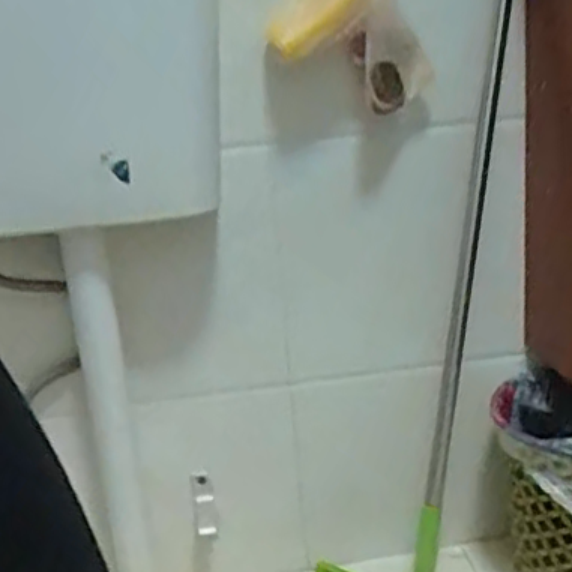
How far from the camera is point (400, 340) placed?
3.524 ft

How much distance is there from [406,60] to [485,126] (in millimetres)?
108

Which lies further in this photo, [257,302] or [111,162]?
[257,302]

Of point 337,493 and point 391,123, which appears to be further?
point 337,493

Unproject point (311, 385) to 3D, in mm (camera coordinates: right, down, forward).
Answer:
(32, 124, 1096)

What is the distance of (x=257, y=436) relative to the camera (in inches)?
44.37

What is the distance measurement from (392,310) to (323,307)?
8.5 cm

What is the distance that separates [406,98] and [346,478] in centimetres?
47.2

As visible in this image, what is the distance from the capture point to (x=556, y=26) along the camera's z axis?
91.3 cm

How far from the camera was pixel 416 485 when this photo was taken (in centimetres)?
108.0

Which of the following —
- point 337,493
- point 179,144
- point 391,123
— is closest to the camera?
point 179,144

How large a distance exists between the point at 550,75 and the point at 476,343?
34.3 centimetres

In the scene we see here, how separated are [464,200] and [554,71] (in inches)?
6.55

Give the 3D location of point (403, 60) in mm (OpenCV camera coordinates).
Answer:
(121, -233, 923)

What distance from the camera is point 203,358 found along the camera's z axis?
1122mm

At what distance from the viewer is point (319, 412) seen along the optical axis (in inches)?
43.24

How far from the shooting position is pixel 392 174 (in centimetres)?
104.1

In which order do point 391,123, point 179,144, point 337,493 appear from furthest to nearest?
point 337,493, point 391,123, point 179,144

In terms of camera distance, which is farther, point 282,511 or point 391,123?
point 282,511

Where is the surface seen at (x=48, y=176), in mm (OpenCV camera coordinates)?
(-237, -109, 892)

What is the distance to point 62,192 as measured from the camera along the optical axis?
89.5cm

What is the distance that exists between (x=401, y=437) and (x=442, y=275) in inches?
8.15

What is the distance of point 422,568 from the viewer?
0.978 m
